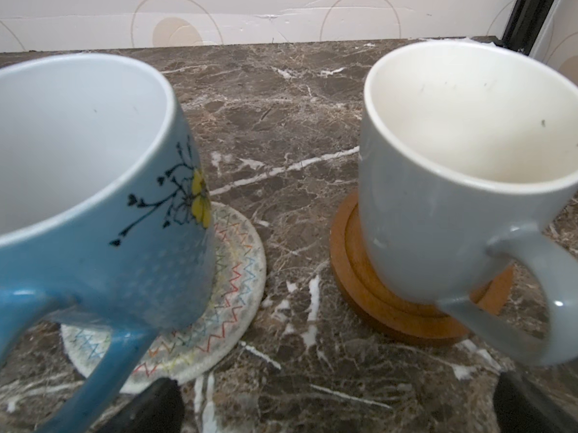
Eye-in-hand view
Input: Of the surface at 451,69 and the surface at 231,432, which has the smaller depth? Reply in plain English.
Output: The surface at 451,69 is nearer.
Input: Of the surface at 510,201 and the surface at 325,392, which has the smaller depth? Reply in plain English.
Output: The surface at 510,201 is nearer.
Input: Of the surface at 481,373 and the surface at 451,261, which has the smaller depth? Reply in plain English.
Output: The surface at 451,261 is nearer.
Input: Camera-to-surface at 185,30 range in millimetres? Reply in plain English.
Output: Around 406 millimetres.
Input: Distance from the surface at 185,30 to the surface at 451,261 in millimetres? Reply in plain English.
Output: Roughly 411 millimetres.
